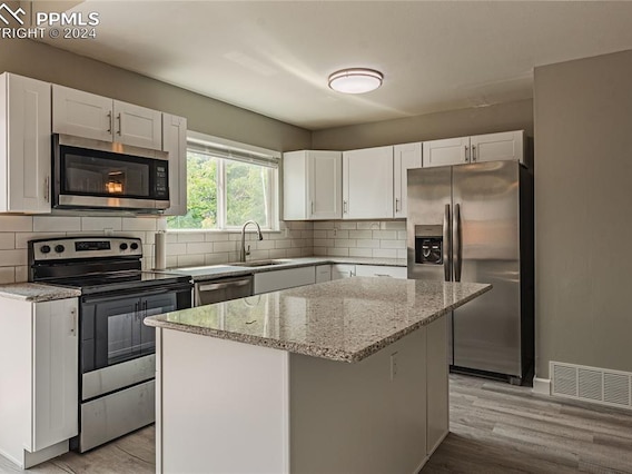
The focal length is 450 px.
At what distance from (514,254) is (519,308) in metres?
0.43

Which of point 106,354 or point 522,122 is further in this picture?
point 522,122

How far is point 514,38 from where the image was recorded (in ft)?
9.43

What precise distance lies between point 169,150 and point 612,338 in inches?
137

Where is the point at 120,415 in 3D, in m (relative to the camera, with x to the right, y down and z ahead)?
(-1.17, 1.07, 2.67)

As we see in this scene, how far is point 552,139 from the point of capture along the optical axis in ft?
11.1

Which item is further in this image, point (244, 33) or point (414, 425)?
point (244, 33)

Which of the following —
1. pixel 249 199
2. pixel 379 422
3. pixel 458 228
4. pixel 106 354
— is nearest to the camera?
pixel 379 422

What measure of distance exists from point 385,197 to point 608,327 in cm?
229

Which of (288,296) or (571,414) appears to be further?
(571,414)

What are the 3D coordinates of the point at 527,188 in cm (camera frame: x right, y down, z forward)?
(184, -42, 388)

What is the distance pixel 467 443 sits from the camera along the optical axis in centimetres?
259

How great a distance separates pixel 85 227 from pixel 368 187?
2801mm

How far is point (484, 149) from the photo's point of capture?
4106 millimetres

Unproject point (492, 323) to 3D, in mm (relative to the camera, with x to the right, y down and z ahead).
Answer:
(1437, 703, 3645)

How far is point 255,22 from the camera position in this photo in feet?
8.65

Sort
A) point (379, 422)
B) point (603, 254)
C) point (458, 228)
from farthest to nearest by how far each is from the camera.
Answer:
point (458, 228), point (603, 254), point (379, 422)

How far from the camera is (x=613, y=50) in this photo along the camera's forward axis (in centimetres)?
310

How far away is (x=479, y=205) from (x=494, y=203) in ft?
0.40

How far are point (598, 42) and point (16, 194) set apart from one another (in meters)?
3.73

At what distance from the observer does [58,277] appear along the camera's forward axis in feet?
9.34

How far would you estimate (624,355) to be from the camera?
10.2 ft

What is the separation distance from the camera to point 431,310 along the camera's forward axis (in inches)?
68.6
